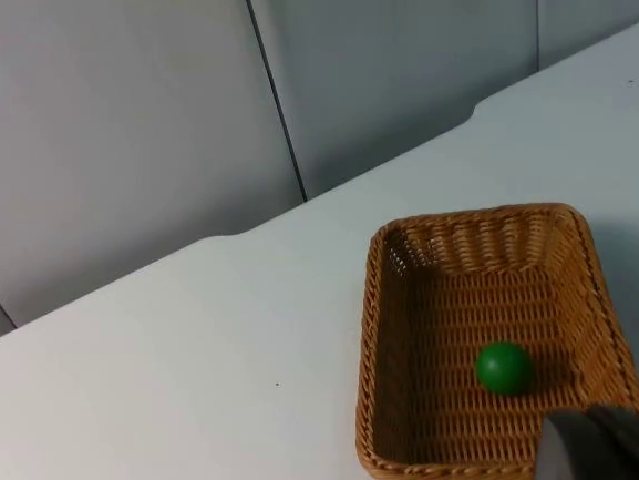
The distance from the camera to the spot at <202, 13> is 73.7 cm.
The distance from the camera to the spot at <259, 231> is 82.4 cm.
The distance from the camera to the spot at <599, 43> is 100.4 cm.
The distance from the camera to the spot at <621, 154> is 77.9 cm.
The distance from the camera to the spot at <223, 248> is 81.1 cm.
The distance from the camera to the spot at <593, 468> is 9.3 cm.
